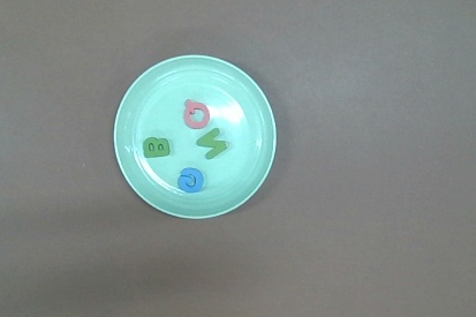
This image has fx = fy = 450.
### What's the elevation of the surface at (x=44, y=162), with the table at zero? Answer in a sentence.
The surface at (x=44, y=162) is 0.0 centimetres above the table.

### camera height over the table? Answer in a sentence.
The lens's height over the table is 57.4 centimetres.

